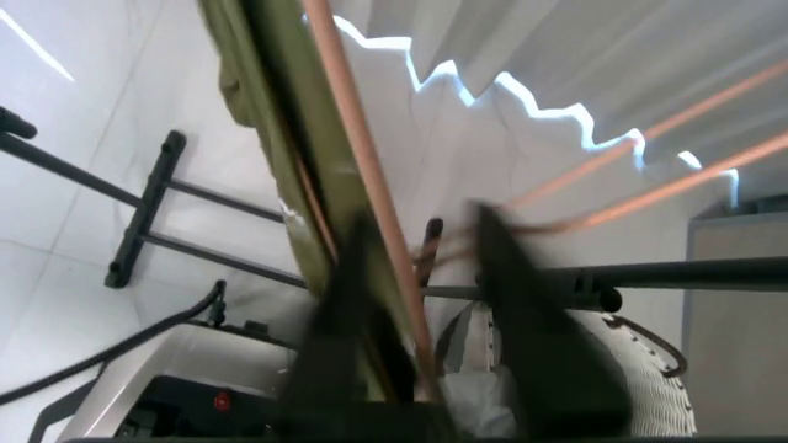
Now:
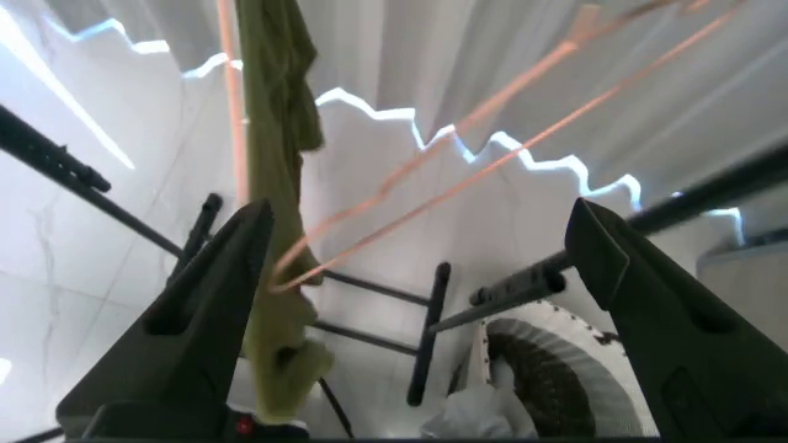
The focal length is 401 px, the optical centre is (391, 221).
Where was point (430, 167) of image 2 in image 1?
[425, 108]
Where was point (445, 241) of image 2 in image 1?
[437, 193]
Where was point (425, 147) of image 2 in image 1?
[421, 84]
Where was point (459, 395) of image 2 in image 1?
[458, 379]
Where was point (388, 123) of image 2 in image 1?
[379, 53]
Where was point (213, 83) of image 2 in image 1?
out of view
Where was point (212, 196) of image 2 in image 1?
[173, 134]
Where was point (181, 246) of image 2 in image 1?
[139, 195]
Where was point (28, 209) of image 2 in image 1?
out of view
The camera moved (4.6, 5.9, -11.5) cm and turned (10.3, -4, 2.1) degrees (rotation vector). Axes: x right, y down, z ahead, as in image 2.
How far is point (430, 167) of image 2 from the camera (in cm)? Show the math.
Match in image 1: (425, 108)
Lens distortion: small
Without the rotation = (425, 108) rotated by (-10.3, 4, -2.1) degrees = (449, 181)
Shift in x = 449 - 430 = 19 px
Pixels from centre = 449 - 391 = 58 px
Depth = (focal length · move right - pixels from centre · move ahead) / shift = (401 · 4.6 - 58 · (-11.5)) / 19 = (1844.6 - (-667)) / 19 = 2511.6 / 19 = 132.2 cm
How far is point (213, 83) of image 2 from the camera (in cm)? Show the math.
Match in image 1: out of view, so can't triangulate
Estimated depth ≈ 132.4 cm
